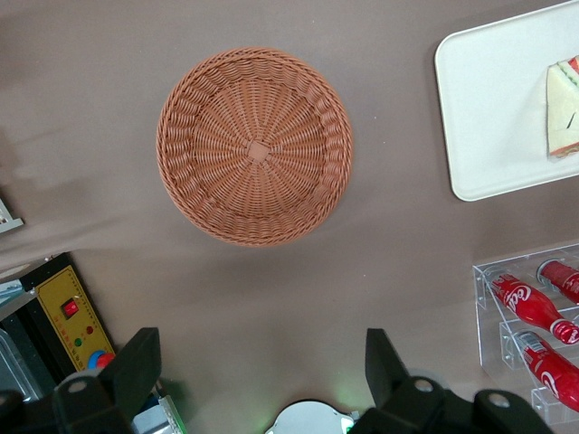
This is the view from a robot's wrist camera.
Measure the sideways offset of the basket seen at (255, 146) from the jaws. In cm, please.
It comes to 4.3 centimeters left.

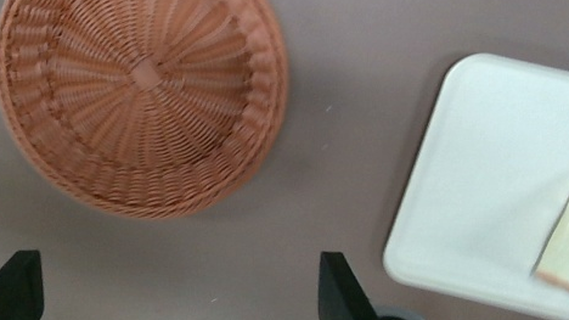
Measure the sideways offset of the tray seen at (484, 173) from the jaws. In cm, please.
It comes to 29.6 centimeters right.

